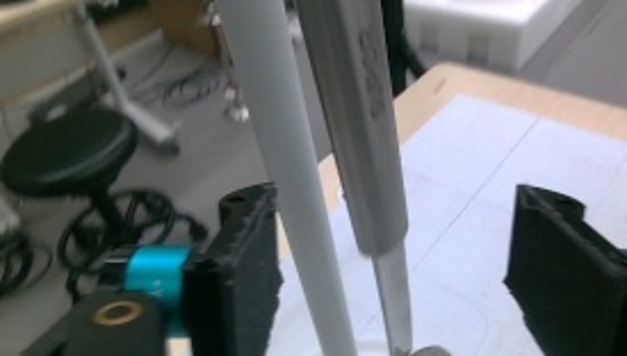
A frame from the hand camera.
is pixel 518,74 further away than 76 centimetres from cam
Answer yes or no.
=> yes
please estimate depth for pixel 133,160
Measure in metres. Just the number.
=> 1.811
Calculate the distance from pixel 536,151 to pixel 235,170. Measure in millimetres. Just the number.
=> 1199
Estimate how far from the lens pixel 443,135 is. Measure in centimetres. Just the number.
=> 67.9
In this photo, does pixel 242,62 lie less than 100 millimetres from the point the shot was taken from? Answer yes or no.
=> no
